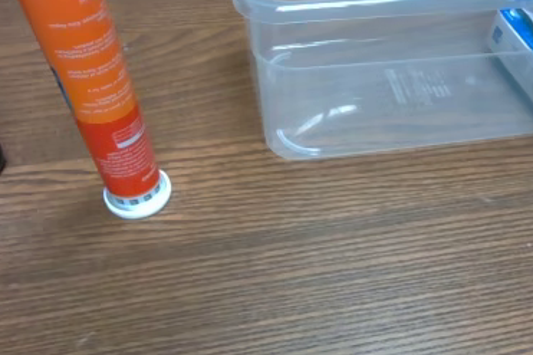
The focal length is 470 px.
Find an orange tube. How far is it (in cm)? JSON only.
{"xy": [63, 2], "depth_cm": 15.5}
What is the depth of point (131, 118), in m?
0.202
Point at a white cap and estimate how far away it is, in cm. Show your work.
Pixel: (140, 207)
Endpoints: (109, 208), (171, 187)
Span in the image = √((171 - 109)² + (208 - 187)²) = 65 px
Actual span ≈ 3.2 cm
Distance from the camera = focal length · actual span / span in the image = 470 · 3.2 / 65 = 23.1 cm
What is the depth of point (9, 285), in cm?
21.7
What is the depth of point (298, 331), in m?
0.211
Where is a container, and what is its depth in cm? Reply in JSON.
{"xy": [382, 78], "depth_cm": 23.0}
